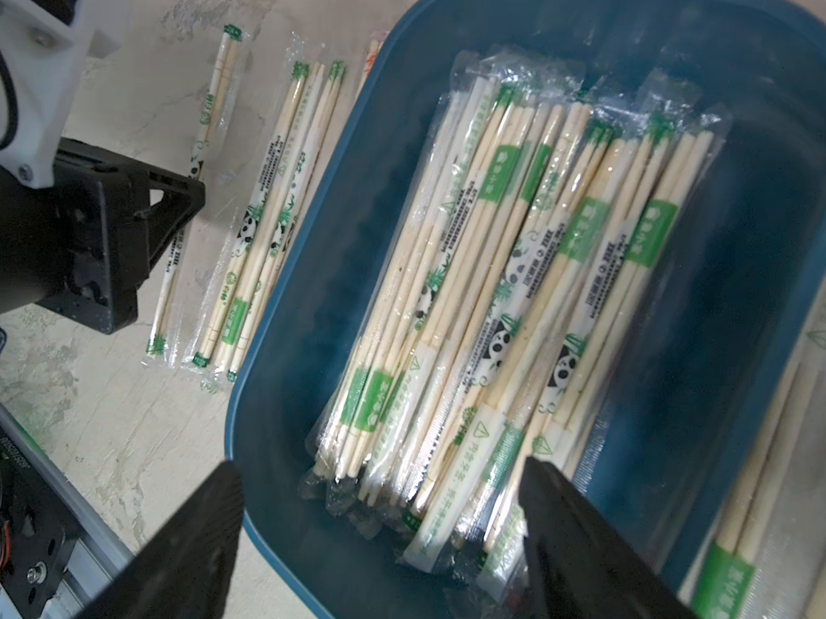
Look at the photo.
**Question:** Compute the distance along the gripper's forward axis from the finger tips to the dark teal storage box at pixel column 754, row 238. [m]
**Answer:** Around 0.082 meters forward.

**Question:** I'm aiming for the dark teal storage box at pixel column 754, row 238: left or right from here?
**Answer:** I'd say right.

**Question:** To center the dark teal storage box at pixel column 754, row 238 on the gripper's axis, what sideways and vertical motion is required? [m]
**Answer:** Move the gripper 0.139 meters right and 0.025 meters up.

